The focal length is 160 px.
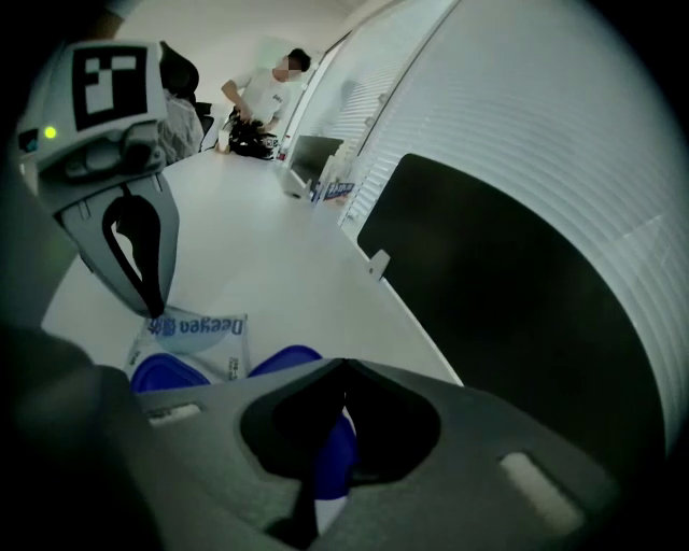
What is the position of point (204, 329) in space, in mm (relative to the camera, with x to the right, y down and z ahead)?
(-124, 47, 112)

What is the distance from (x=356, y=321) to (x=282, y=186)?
2.008ft

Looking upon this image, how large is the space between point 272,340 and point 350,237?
1.150 ft

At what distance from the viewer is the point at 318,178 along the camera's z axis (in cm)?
59.9

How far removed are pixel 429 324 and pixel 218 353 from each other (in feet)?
0.931

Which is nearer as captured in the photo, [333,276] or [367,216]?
[333,276]

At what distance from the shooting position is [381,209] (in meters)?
0.333

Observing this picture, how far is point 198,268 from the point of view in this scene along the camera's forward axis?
169mm

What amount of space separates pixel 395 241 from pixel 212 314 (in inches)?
12.16

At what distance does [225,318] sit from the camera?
0.425 ft

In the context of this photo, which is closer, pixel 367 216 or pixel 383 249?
pixel 383 249

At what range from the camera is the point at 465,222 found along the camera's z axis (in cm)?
20.1

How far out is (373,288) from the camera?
309 mm

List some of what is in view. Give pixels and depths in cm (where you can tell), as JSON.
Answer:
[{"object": "person", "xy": [264, 92]}, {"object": "blue lid", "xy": [282, 361]}, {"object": "pack", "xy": [199, 328], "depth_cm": 11.1}]

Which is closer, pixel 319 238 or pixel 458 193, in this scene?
pixel 458 193

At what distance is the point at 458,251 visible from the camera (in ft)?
0.699

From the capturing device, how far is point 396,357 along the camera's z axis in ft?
0.684

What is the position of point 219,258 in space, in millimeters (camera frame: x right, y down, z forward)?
(-180, -24, 197)
